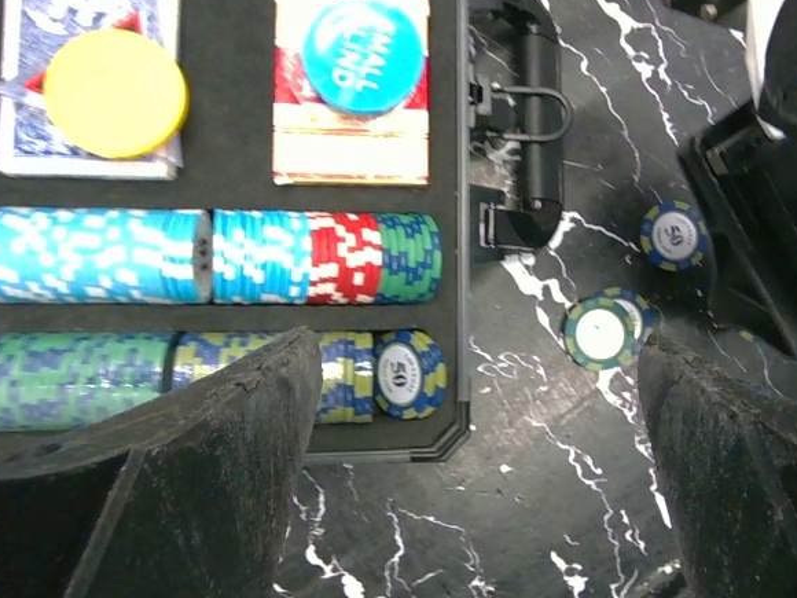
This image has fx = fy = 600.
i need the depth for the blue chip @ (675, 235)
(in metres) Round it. 0.34 m.
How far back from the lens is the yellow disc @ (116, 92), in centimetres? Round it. 23 cm.
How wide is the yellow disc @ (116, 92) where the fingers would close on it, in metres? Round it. 0.05 m.
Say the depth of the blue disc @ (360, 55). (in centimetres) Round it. 24 cm.
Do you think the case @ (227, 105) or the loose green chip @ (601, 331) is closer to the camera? The case.
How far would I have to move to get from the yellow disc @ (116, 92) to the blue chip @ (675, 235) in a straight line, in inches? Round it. 11 in.
